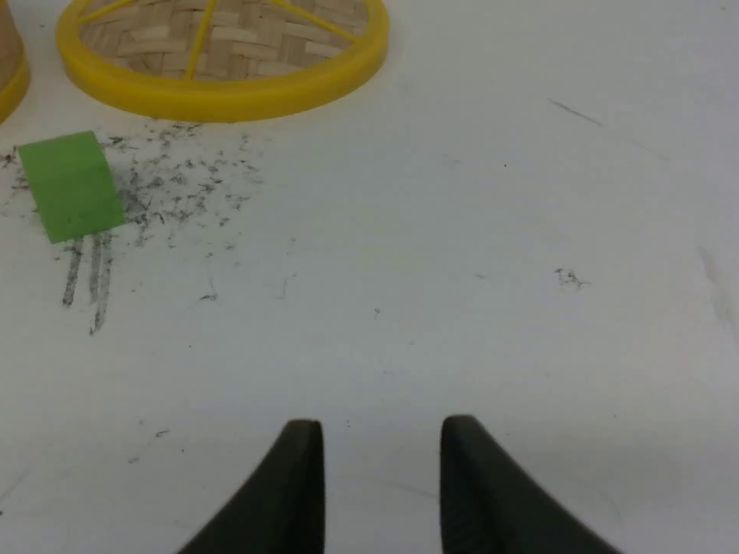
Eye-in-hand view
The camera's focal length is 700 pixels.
Would the horizontal pixel coordinate of the centre be smaller than that of the lid?
[a] yes
[b] no
b
If the lid tows the green cube located at 69,185 behind it, which way is the pair heading in the image, right or left?
[a] right
[b] left
a
